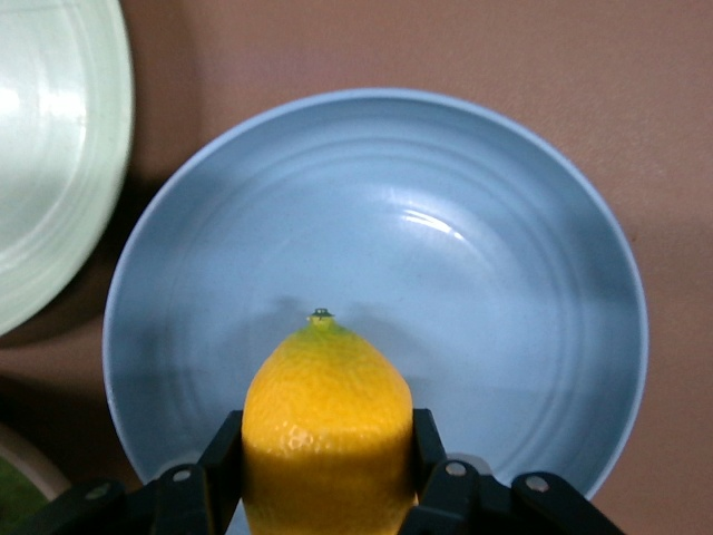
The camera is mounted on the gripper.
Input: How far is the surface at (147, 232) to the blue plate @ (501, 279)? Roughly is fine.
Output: 13 centimetres
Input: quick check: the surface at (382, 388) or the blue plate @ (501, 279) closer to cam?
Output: the surface at (382, 388)
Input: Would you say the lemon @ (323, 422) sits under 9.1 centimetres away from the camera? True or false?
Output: false
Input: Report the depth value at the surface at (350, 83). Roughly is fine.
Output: 16 centimetres
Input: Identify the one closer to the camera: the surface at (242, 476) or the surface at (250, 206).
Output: the surface at (242, 476)
